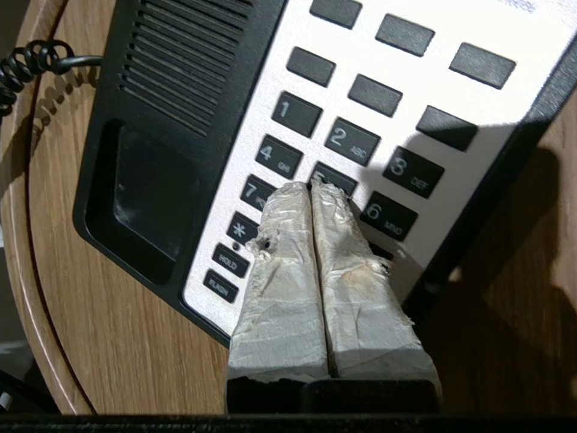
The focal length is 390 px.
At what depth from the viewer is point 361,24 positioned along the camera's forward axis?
0.105 m

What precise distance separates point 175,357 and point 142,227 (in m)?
0.073

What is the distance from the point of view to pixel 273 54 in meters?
0.117

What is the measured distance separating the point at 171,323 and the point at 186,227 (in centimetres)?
7.3

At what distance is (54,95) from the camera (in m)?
0.204

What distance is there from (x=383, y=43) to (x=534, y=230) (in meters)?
0.087

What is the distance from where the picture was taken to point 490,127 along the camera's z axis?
9.9 cm

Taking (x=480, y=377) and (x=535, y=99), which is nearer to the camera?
(x=535, y=99)

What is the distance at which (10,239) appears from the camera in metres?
0.228

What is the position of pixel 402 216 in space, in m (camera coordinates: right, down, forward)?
(0.032, 0.000, 0.111)

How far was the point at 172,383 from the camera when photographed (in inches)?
7.71

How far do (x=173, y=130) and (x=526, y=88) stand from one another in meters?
0.106

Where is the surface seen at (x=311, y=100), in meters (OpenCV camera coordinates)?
(0.007, -0.034, 0.115)

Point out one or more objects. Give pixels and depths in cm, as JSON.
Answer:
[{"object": "keys", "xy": [353, 141], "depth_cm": 11.2}]

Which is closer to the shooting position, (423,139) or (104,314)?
(423,139)

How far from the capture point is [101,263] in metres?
0.204

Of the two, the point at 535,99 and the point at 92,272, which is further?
the point at 92,272

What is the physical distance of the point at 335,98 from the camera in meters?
0.112
